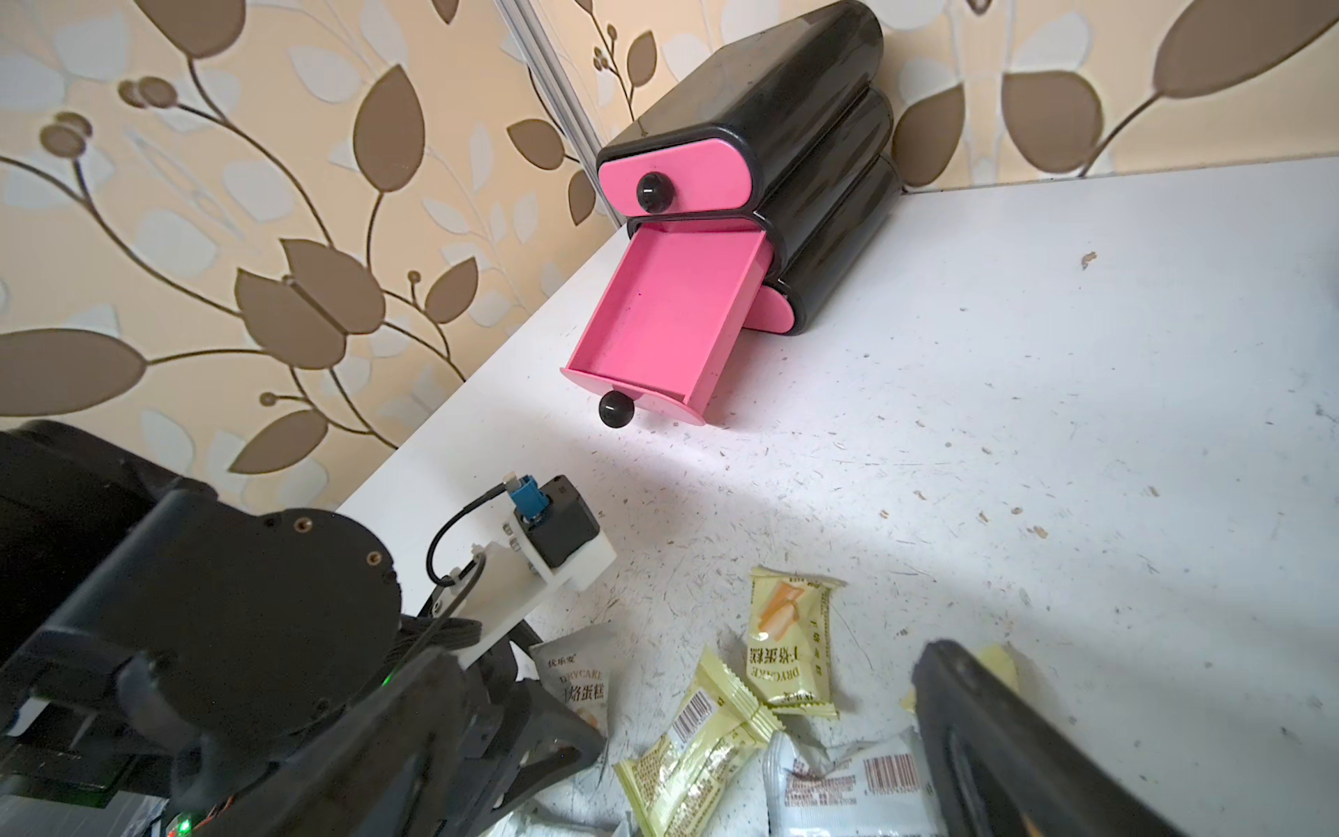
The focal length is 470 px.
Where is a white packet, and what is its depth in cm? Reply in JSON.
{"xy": [858, 794], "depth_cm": 19.9}
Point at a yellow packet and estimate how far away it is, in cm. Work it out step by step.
Pixel: (788, 614)
Endpoints: (747, 639), (830, 643)
Apparent span = √((830 − 747)² + (643 − 639)²) = 83 px
Physical span ≈ 4.4 cm
Depth = focal length × physical span ÷ apparent span = 470 × 4.4 ÷ 83 = 24.9 cm
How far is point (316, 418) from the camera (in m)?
0.636
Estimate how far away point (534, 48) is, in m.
0.709
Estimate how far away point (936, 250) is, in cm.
43.1
